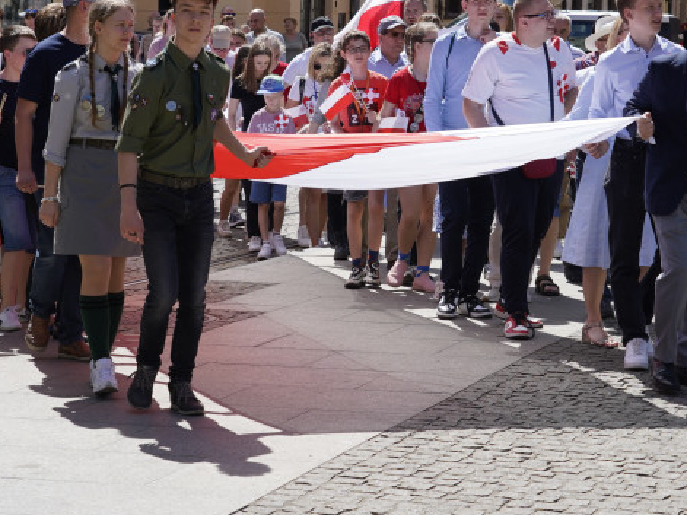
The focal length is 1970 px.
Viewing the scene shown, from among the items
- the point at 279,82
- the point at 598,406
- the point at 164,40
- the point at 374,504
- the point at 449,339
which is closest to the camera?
the point at 374,504

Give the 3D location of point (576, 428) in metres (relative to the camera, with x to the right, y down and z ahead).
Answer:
(1.04, 0.76, 8.81)

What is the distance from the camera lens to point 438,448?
8336 mm

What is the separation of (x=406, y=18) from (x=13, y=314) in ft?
21.3

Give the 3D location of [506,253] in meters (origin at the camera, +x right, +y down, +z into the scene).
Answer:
(0.92, -0.02, 11.08)

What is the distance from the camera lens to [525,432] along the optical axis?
8686mm

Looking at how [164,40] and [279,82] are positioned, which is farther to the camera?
[164,40]

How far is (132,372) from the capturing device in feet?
33.0

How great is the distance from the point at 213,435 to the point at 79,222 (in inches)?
55.0

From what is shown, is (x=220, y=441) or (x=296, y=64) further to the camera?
(x=296, y=64)

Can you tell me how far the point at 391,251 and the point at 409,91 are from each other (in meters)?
1.34

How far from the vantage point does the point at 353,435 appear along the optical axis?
8.58 m

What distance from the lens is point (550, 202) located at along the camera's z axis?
37.9 feet

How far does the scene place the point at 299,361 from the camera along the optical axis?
10.4m

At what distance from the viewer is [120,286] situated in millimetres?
9616

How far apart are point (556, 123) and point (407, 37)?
8.64 feet

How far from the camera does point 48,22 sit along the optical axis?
1029cm

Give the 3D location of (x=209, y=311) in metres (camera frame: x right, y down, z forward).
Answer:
(-0.82, 0.33, 12.07)

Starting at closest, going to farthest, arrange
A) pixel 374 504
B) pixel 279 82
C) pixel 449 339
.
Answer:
pixel 374 504, pixel 449 339, pixel 279 82

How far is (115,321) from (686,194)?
9.20 feet

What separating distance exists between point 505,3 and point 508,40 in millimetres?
3806

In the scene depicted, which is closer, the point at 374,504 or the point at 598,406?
the point at 374,504

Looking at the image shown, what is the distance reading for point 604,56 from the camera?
1072 centimetres
